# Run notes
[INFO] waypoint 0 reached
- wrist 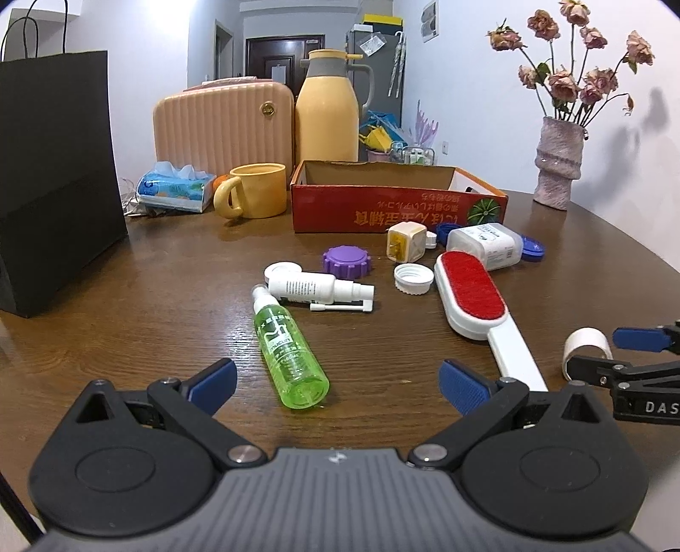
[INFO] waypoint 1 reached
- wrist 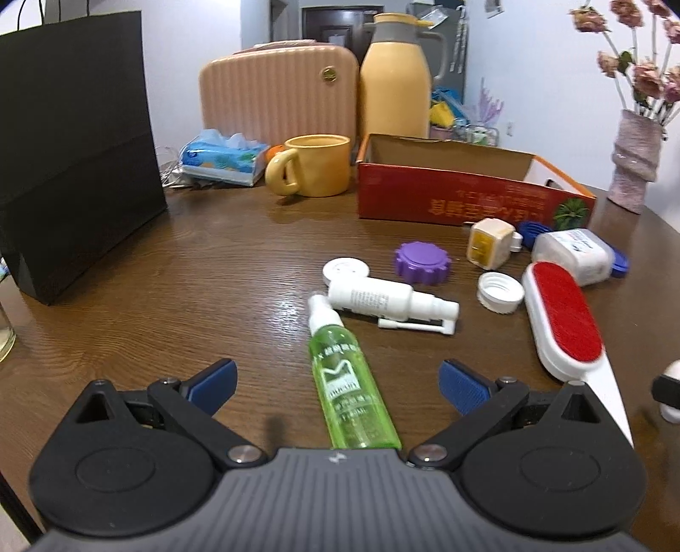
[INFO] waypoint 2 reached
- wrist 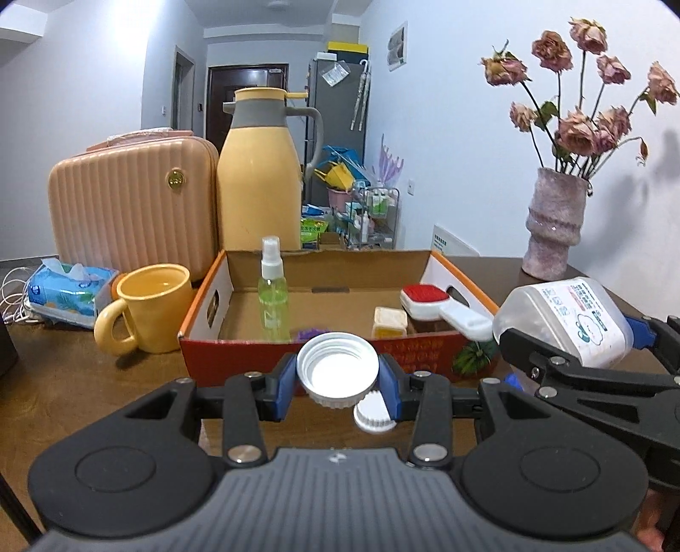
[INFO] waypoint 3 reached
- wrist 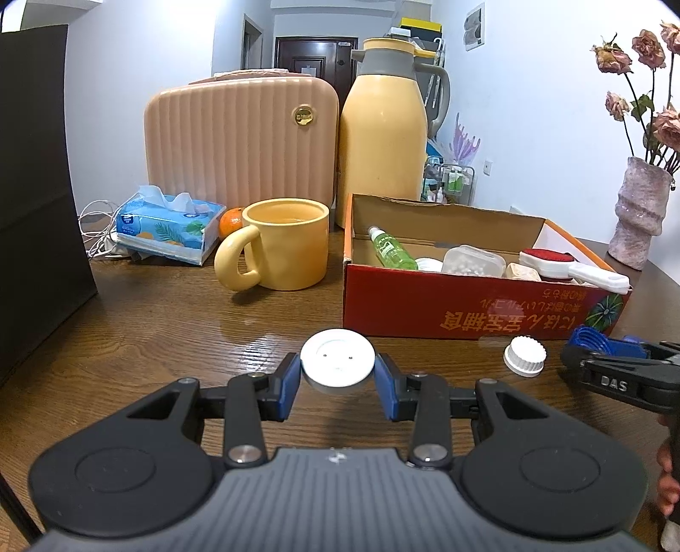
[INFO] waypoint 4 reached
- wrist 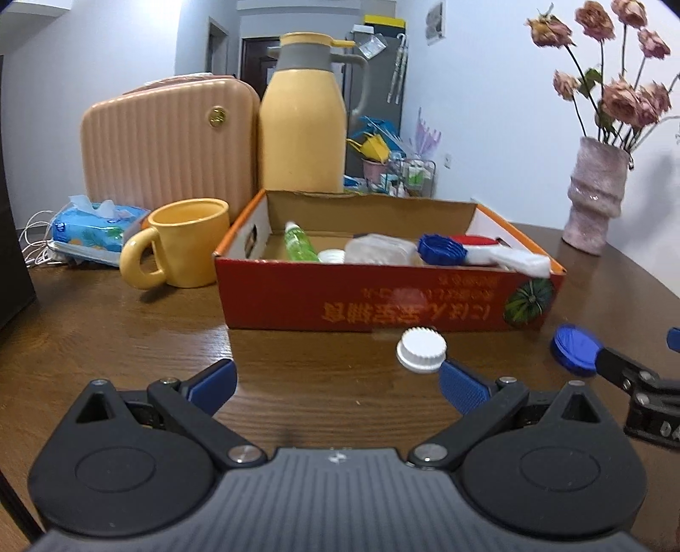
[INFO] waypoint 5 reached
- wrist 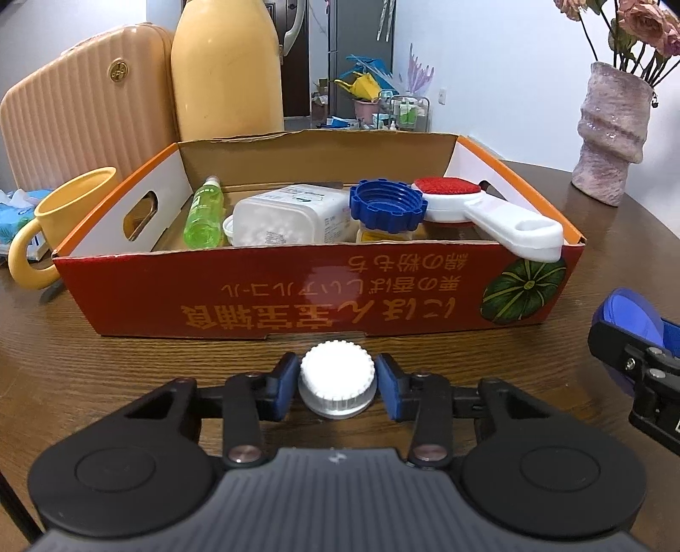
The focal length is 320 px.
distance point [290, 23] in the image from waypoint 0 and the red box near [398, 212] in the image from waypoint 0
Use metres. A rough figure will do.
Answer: 4.80 meters
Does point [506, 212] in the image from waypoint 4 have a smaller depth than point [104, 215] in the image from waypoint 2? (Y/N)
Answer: N
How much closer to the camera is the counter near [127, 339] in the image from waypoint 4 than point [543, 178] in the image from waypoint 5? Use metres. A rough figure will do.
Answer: 0.20 meters
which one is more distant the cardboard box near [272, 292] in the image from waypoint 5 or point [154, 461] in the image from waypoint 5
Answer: The cardboard box near [272, 292] in the image from waypoint 5
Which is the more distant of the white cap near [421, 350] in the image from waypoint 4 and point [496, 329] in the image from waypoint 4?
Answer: Point [496, 329] in the image from waypoint 4
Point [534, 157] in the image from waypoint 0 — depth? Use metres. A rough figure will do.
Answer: 1.03 meters
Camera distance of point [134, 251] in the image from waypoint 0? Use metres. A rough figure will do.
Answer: 0.40 meters
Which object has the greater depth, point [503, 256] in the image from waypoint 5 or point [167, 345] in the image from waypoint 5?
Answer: Point [167, 345] in the image from waypoint 5
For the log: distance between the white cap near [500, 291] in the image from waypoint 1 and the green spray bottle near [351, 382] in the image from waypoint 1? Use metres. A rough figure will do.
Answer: 0.16 meters
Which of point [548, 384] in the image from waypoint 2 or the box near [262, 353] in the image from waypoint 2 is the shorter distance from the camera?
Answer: Point [548, 384] in the image from waypoint 2
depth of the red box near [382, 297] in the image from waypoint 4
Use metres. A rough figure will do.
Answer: 0.26 meters
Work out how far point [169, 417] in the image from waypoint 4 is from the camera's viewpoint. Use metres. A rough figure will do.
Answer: 0.07 meters
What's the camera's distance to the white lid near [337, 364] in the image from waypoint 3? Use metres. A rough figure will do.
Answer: 0.15 meters
